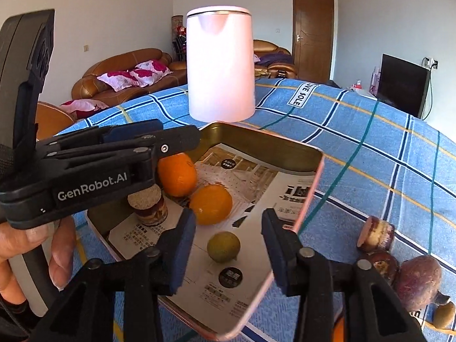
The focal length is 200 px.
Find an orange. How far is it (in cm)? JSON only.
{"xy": [176, 170], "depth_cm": 18.6}
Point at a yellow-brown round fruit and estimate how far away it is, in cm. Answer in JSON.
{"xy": [224, 247], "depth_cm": 14.2}
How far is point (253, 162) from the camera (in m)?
0.254
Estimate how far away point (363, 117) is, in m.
0.305
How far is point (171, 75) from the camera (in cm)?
261.6
